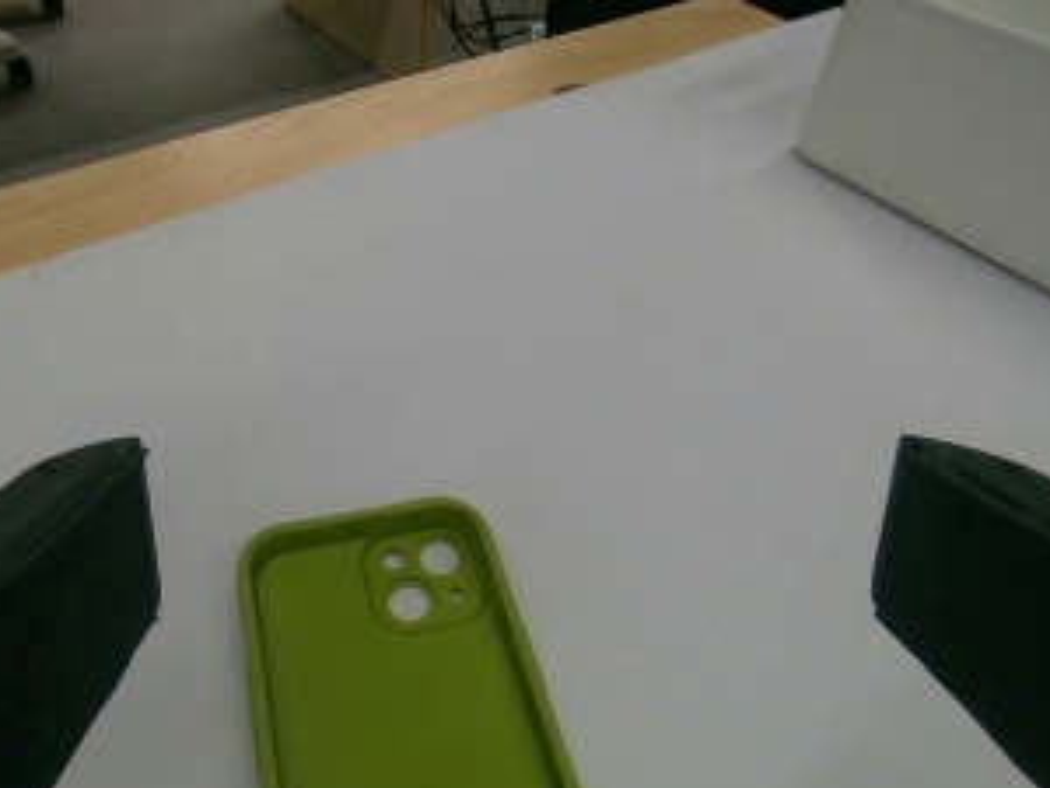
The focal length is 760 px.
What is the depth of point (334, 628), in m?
0.220
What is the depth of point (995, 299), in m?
0.351
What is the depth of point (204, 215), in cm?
35.0
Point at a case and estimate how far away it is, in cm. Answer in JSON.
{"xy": [400, 698], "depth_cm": 20.8}
